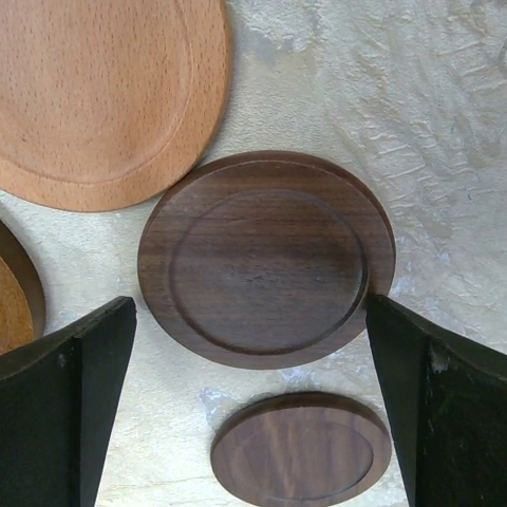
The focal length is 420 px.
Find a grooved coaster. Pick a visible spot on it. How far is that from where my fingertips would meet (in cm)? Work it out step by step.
Where the fingertips would meet: at (249, 303), depth ≈ 15.0 cm
Grooved coaster: at (263, 252), depth ≈ 14.1 cm
Ahead = object depth − fingertip depth = 14.1 − 15.0 = -0.9 cm
Right of the fingertips ≈ 0.5 cm
Down from the fingertips ≈ -1.8 cm
Total distance = √(ahead² + right² + down²) = √((-0.9)² + 0.5² + (-1.8)²) = 2.1 cm
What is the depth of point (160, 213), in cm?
13.0
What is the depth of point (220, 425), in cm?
19.8
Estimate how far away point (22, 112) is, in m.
0.114
